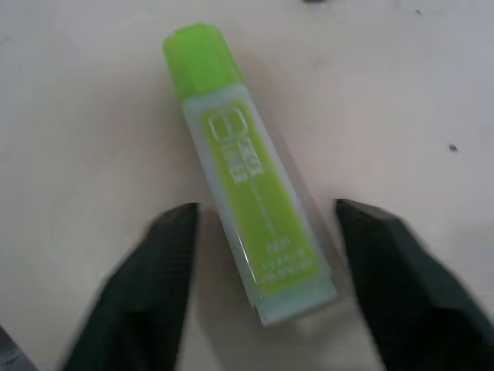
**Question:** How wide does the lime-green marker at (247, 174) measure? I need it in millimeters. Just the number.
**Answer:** 24

